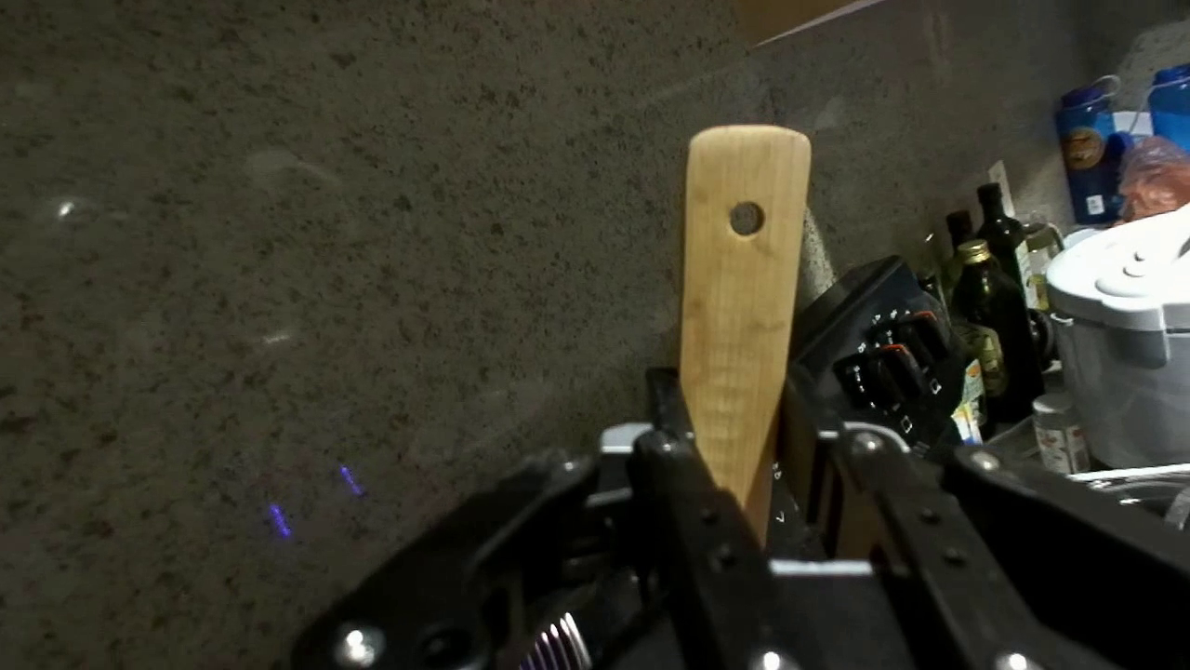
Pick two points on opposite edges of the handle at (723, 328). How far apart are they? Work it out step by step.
True span ≈ 2.5 cm
Edges: (681, 325), (791, 334)
Span in pixels = √((791 - 681)² + (334 - 325)²) = 110 px
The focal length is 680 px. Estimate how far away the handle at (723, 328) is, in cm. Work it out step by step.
Distance = focal length · true span / span in pixels = 680 · 2.5 / 110 = 15.5 cm
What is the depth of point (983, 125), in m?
1.122
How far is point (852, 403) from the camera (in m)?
0.612
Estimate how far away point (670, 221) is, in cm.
61.6
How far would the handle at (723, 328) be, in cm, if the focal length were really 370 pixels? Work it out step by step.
Distance = focal length · true span / span in pixels = 370 · 2.5 / 110 = 8.4 cm
